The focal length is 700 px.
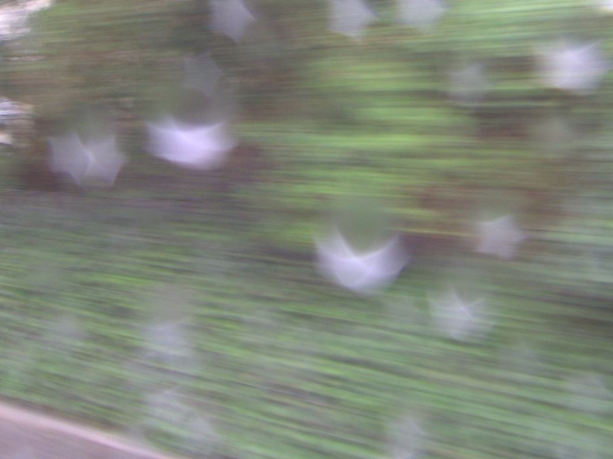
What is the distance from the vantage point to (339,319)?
4.40m

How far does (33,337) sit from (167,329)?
1.41 m

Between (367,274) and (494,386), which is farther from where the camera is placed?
(367,274)

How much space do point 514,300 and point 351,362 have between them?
101cm

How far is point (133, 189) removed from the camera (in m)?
7.55

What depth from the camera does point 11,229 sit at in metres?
6.05

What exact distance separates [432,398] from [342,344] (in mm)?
640

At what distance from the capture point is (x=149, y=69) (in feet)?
14.2

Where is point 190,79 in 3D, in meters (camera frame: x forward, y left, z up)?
(4.79, 0.79, 0.97)

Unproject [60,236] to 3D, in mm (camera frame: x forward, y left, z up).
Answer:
(5795, 2061, -60)

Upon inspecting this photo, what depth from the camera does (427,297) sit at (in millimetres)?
4235

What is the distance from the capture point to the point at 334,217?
14.1ft

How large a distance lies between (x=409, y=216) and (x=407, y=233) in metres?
0.35

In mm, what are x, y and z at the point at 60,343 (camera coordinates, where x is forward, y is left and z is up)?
(5298, 1892, -843)

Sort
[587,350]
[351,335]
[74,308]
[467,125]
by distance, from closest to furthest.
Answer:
[587,350]
[351,335]
[467,125]
[74,308]

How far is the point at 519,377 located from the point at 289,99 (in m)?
2.66

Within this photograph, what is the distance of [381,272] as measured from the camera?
14.9ft

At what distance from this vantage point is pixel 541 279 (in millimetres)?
3910

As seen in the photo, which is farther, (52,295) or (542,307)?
(52,295)

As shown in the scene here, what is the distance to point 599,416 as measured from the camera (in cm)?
353

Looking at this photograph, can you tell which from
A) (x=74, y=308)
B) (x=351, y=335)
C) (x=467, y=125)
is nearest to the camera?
(x=351, y=335)

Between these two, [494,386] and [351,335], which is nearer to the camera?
[494,386]

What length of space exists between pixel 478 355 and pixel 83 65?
2710mm
